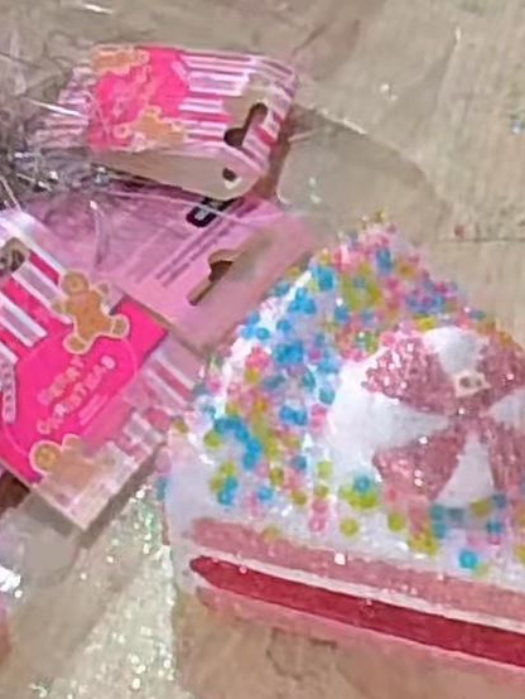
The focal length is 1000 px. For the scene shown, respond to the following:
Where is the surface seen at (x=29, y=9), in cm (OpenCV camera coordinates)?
(-6.6, -9.6, 28.3)

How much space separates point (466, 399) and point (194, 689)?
7.9 centimetres

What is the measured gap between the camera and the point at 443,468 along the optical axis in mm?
148

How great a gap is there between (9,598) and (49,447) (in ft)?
0.10

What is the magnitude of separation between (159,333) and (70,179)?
0.162ft

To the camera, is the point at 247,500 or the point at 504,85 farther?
the point at 504,85

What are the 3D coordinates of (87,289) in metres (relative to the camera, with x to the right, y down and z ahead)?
(-0.037, -0.013, 0.213)

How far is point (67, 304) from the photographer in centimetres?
21.0

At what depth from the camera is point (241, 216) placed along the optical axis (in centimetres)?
24.0

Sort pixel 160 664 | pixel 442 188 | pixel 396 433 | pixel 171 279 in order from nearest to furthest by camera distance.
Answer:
pixel 396 433, pixel 160 664, pixel 171 279, pixel 442 188

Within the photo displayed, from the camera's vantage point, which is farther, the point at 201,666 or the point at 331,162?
the point at 331,162

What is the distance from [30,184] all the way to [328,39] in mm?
98

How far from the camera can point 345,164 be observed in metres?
0.26

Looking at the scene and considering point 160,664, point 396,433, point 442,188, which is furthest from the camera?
point 442,188

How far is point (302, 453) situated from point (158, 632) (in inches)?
2.25

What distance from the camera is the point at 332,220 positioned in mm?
245

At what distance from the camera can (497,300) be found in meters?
0.24

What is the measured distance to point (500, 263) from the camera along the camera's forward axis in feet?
0.80

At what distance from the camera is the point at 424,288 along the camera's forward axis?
0.18m

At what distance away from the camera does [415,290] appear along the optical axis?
0.577ft

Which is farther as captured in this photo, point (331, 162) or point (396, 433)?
point (331, 162)

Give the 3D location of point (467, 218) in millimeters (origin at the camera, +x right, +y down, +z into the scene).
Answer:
(48, -31, 251)

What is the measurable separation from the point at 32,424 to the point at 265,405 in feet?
0.21
